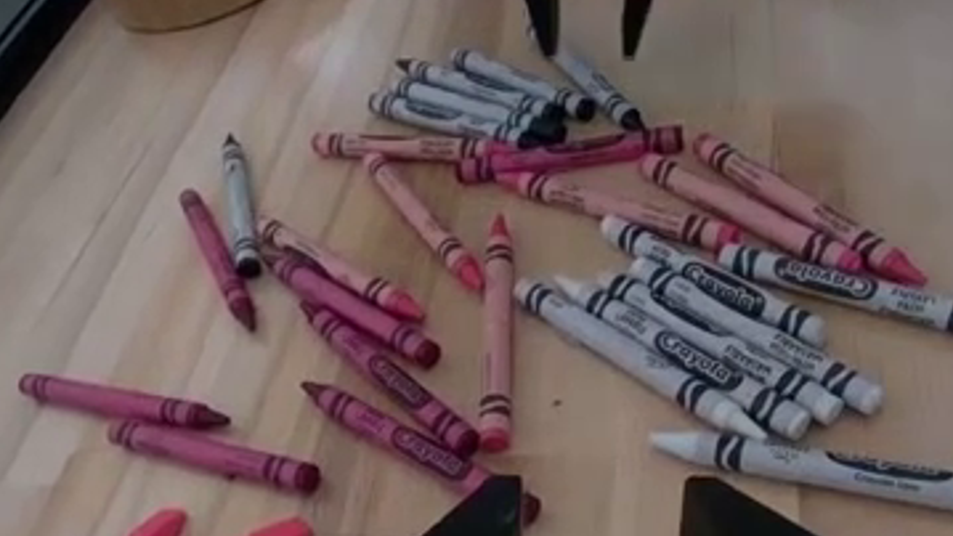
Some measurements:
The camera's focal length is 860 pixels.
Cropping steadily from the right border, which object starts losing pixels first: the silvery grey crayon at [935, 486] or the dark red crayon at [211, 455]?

The silvery grey crayon.

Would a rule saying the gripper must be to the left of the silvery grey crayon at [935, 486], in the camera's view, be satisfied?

Yes.

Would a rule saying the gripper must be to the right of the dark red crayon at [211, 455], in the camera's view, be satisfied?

Yes.

